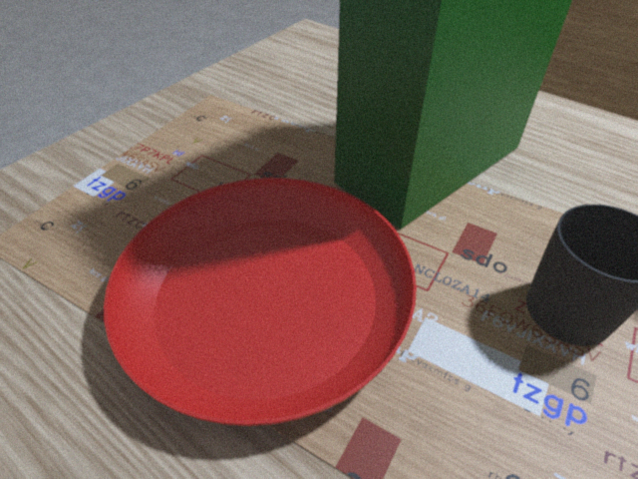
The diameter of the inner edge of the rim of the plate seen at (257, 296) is 167 millimeters.
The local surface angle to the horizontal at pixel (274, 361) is 0 deg.
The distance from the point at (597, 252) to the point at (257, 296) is 197 millimeters.
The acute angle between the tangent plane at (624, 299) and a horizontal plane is 88 deg.
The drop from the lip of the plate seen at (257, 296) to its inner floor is 20 millimeters.
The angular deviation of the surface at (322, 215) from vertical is 54 deg.
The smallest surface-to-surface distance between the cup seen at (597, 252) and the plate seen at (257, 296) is 66 millimeters.
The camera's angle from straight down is 44 deg.
